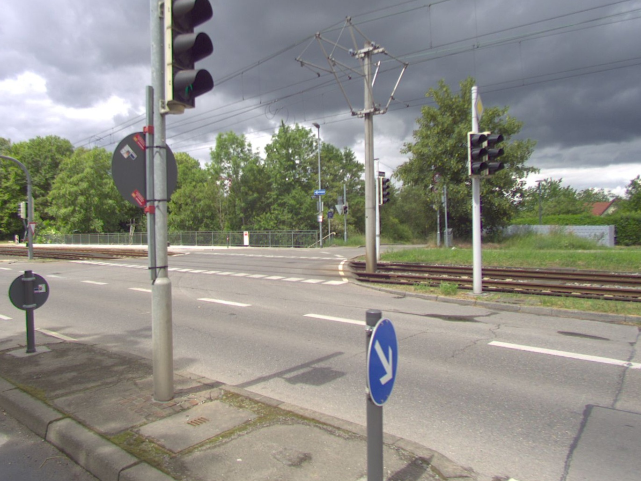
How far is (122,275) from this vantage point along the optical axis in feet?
57.1

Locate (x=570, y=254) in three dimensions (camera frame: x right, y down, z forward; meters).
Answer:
(9.84, 0.50, 20.03)

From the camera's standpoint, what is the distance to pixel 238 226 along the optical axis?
1558 inches

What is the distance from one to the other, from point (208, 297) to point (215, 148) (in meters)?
29.7

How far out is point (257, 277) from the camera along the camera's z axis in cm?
1544

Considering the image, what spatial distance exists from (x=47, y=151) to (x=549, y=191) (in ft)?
261

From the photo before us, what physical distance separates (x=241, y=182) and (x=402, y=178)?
17351 mm

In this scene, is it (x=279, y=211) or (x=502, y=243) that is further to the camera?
(x=279, y=211)

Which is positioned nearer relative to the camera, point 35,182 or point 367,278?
point 367,278

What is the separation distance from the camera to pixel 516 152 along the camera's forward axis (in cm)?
2703

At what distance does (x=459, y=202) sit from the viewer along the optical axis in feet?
88.7

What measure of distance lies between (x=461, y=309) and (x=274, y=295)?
4.35 metres

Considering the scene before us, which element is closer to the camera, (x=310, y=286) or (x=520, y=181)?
(x=310, y=286)

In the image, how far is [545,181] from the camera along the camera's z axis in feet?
234

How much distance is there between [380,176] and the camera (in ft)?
173

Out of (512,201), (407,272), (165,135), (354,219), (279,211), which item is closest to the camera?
(165,135)

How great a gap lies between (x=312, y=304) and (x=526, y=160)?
22.9 metres

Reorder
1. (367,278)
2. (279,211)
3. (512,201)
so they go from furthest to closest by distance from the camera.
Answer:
1. (279,211)
2. (512,201)
3. (367,278)

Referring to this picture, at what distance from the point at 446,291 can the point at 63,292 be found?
35.1 ft

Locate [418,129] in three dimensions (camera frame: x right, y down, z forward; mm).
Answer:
(6006, -6732, 29913)

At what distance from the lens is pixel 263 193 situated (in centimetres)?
4166

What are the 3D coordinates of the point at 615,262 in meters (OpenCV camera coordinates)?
(9.63, 0.66, 16.80)

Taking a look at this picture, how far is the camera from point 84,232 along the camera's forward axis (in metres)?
57.9
